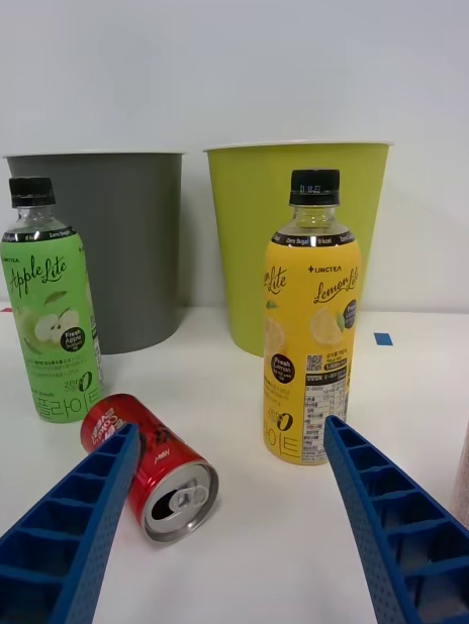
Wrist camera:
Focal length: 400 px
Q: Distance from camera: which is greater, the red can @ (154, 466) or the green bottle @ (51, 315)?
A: I think the green bottle.
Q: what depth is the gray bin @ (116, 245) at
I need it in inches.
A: The camera is 16.9in from the gray bin @ (116, 245).
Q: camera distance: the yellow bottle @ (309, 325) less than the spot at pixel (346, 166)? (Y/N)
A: Y.
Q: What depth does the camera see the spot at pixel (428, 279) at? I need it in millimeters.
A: Close to 579mm.
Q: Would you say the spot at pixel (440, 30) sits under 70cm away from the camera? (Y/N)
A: Y.
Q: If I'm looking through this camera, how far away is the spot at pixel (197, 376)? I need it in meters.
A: Close to 0.427m.
